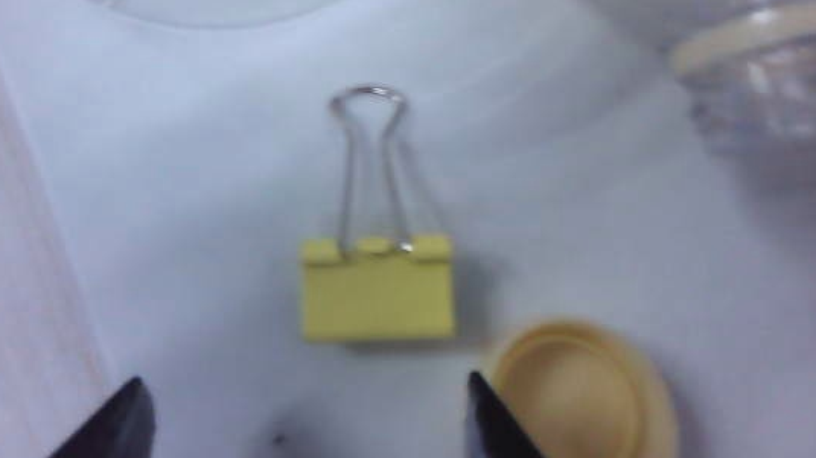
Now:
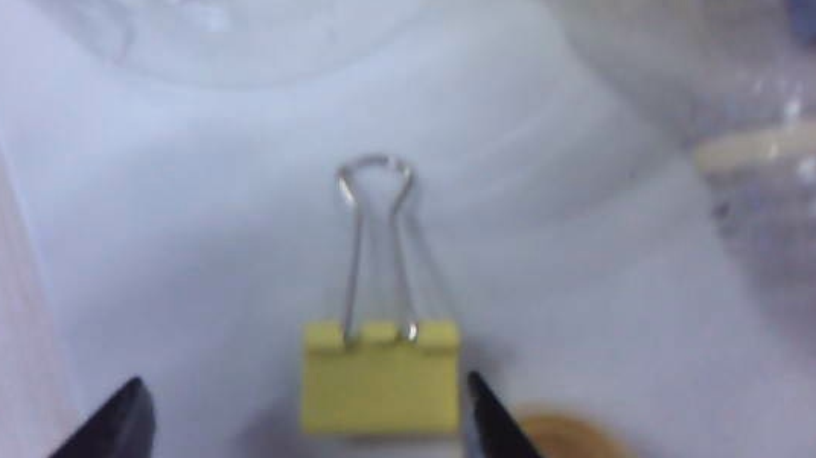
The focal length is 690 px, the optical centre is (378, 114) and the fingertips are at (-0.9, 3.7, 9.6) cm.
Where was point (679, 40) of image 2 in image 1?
out of view
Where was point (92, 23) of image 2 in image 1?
out of view
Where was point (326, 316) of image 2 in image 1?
[323, 234]
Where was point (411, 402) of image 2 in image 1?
[407, 309]
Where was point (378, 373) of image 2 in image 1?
[374, 283]
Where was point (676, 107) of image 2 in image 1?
[654, 19]
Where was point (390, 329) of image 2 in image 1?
[384, 243]
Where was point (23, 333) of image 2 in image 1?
[47, 280]
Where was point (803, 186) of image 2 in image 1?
[774, 75]
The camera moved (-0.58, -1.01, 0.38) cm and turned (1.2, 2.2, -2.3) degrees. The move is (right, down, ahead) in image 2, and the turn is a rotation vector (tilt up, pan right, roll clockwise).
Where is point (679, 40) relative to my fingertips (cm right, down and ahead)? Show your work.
Same point in image 1: out of view, so can't triangulate
Estimated depth ~ 11.4 cm
Right of the camera = (x - centre x) * depth / focal length = (679 - 378) * 11.4 / 690 = 5.0 cm
Down from the camera = (y - centre y) * depth / focal length = (40 - 114) * 11.4 / 690 = -1.2 cm
From the fingertips = (right, down, depth) - fingertips = (5.0, -1.2, 11.4) - (-0.9, 3.7, 9.6) = (5.9, -4.9, 1.8) cm
Would closing now pinch that exact spot? no
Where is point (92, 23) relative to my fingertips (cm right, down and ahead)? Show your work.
Same point in image 1: out of view, so can't triangulate
Estimated depth ~ 13.2 cm
Right of the camera = (x - centre x) * depth / focal length = (92 - 378) * 13.2 / 690 = -5.5 cm
Down from the camera = (y - centre y) * depth / focal length = (23 - 114) * 13.2 / 690 = -1.7 cm
From the fingertips = (right, down, depth) - fingertips = (-5.5, -1.7, 13.2) - (-0.9, 3.7, 9.6) = (-4.6, -5.4, 3.6) cm
Would closing now pinch that exact spot? no
